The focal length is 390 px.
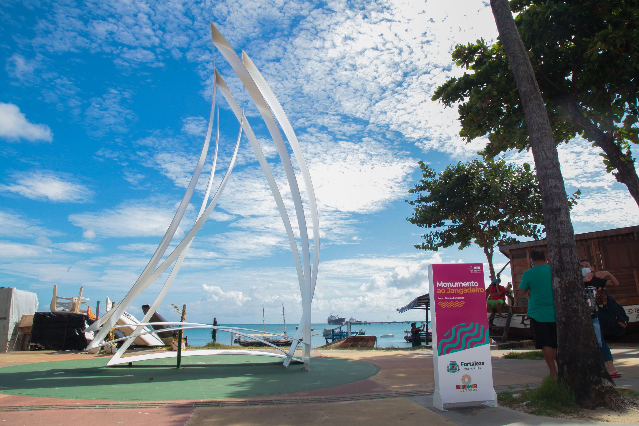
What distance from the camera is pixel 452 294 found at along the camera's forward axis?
4961 mm

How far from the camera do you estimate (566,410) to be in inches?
173

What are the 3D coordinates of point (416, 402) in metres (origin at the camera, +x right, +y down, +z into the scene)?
(1.29, 2.52, 5.12)

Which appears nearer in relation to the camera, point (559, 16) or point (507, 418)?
point (507, 418)

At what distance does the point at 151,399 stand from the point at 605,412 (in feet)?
18.6

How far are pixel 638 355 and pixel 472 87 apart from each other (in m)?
8.18

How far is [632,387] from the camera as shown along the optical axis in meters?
5.60

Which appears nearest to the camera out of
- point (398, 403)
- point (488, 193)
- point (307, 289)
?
point (398, 403)

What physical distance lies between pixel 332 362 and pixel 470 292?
569 centimetres

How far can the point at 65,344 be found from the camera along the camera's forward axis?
13906 mm

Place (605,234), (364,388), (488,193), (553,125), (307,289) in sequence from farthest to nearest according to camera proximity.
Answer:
(488,193) → (605,234) → (553,125) → (307,289) → (364,388)

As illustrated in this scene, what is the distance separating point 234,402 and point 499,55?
446 inches

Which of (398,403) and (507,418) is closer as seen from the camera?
(507,418)

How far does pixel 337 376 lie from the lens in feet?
24.7

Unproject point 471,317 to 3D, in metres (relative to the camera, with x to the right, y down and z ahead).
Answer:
(1.97, 1.36, 4.99)

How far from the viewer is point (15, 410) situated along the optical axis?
4.77 m

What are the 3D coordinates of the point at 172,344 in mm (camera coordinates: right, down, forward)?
(-4984, 4479, 13109)

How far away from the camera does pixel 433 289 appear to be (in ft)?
16.0

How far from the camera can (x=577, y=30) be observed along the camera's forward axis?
384 inches

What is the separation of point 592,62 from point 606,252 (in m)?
8.88

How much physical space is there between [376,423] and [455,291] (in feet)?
6.19

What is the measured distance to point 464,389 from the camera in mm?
4797

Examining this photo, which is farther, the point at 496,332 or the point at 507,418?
the point at 496,332
